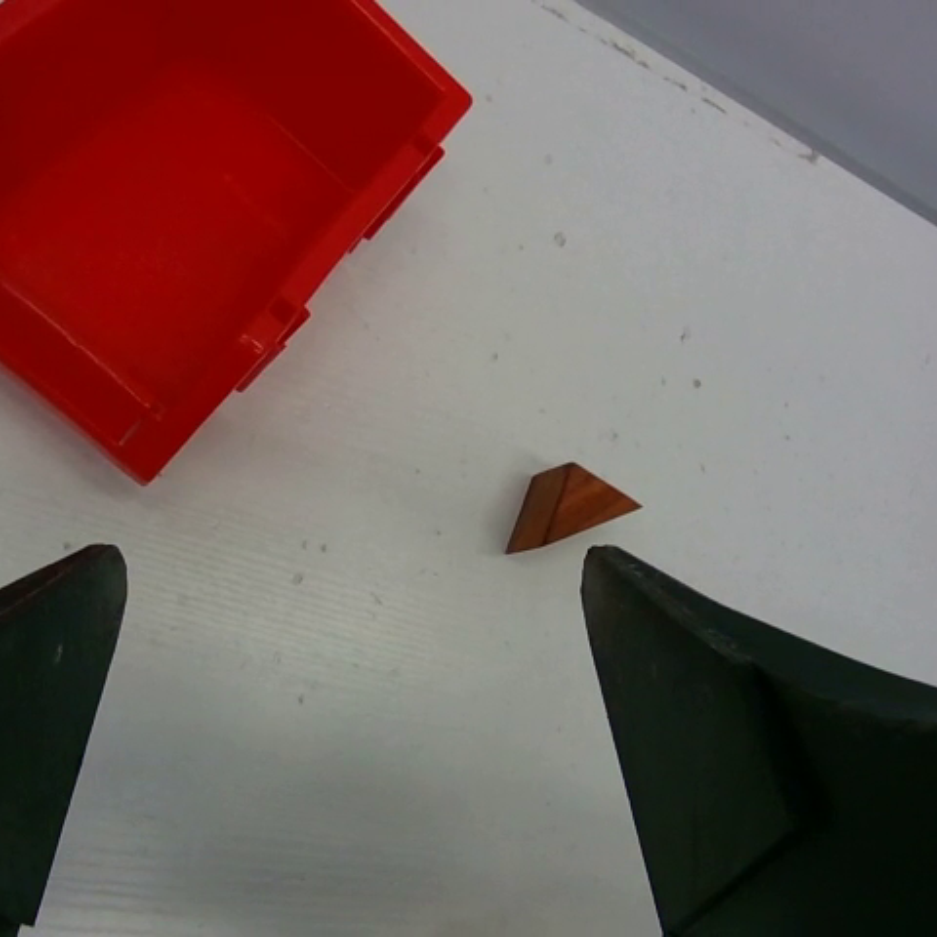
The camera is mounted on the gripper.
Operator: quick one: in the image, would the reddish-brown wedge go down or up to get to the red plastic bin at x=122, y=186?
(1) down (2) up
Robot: 2
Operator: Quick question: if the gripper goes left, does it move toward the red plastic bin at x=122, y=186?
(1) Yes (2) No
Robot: 1
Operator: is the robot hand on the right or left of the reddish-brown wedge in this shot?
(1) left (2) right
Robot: 1
